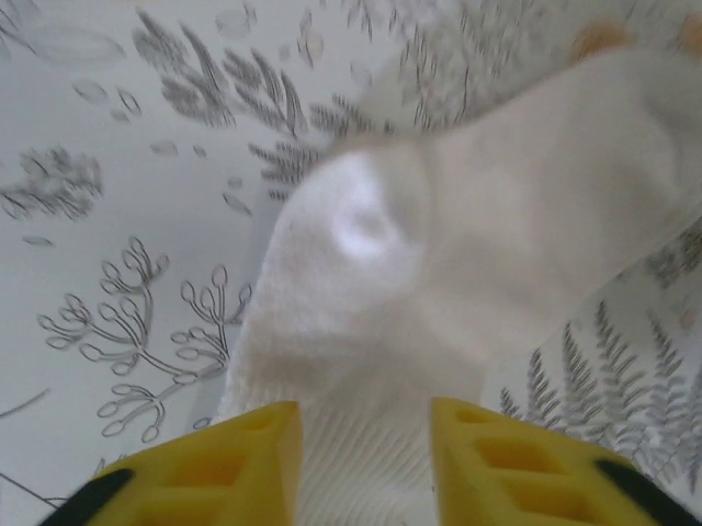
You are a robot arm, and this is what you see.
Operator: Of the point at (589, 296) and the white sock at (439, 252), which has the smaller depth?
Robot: The white sock at (439, 252) is closer.
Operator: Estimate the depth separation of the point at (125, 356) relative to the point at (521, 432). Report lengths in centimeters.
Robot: 3.8 cm.
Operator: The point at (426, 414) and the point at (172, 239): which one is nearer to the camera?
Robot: It looks like the point at (172, 239) is nearer.
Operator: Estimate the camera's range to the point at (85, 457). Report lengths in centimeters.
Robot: About 11.2 cm.
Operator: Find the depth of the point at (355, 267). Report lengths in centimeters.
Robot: 12.9 cm or so.
